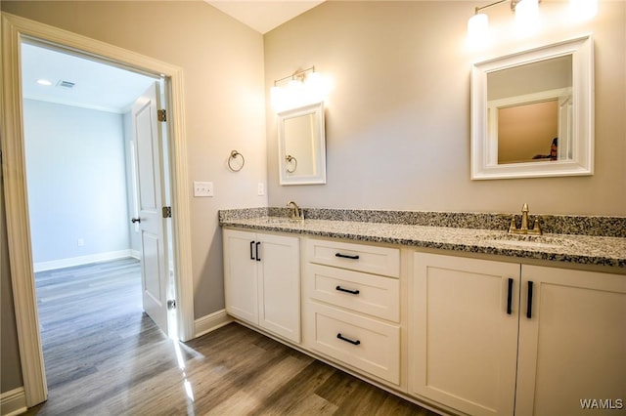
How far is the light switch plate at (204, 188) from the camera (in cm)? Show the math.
Edge pixels: (193, 189), (213, 189)
Actual size ~ 16.4 cm
Size in the image = 213 - 193 = 20 px
Focal length ~ 260 px
Depth = focal length * actual size / size in the image = 260 * 16.4 / 20 = 213.2 cm
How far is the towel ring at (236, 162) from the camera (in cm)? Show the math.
Edge pixels: (236, 150), (236, 172)
Actual size ~ 19.6 cm
Size in the image = 172 - 150 = 22 px
Depth = focal length * actual size / size in the image = 260 * 19.6 / 22 = 231.6 cm
